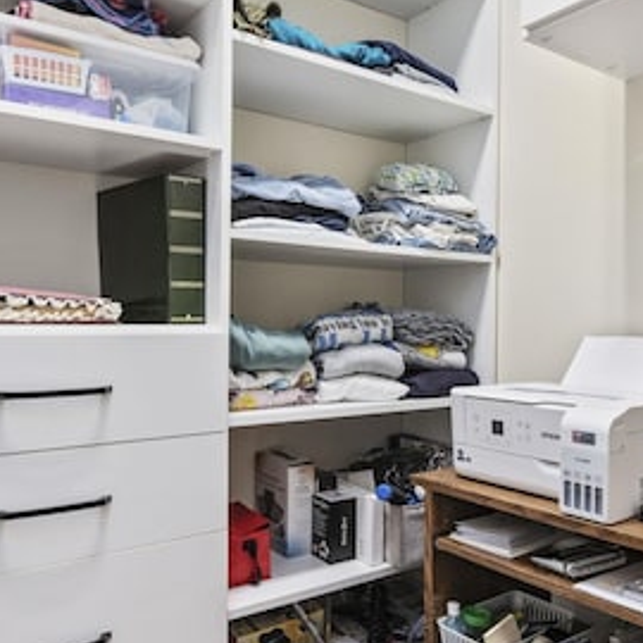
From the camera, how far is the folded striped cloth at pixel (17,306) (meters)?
1.22
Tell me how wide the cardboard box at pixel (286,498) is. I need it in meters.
0.11
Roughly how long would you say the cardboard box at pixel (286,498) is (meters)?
0.23
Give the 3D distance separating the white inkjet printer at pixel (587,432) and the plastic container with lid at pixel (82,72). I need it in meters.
0.96
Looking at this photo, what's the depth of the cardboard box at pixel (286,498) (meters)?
1.65
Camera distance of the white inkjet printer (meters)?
1.16
